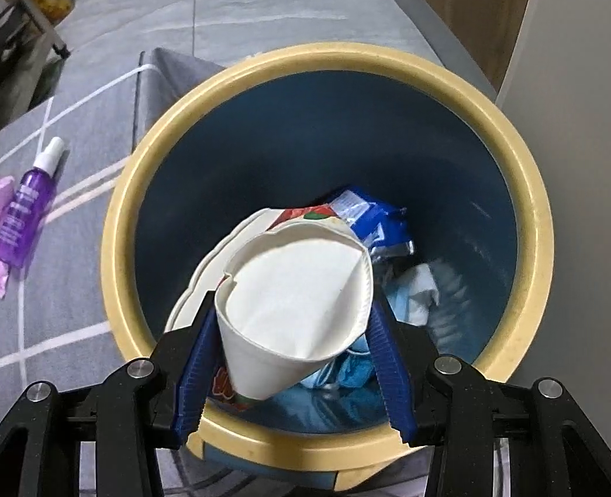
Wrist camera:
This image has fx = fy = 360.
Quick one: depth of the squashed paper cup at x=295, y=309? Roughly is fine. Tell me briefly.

Roughly 10 cm from the viewpoint.

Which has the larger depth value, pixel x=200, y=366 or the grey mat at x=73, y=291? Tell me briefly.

My answer is the grey mat at x=73, y=291.

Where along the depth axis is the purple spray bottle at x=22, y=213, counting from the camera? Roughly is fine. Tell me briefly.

It's roughly 24 cm from the lens.

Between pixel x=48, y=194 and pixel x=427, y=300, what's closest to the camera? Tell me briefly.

It looks like pixel x=48, y=194 is nearer.

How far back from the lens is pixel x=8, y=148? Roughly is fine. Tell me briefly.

Maybe 31 cm.

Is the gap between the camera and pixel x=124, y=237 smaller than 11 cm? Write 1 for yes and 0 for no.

0

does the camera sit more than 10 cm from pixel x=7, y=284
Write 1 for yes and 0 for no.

1

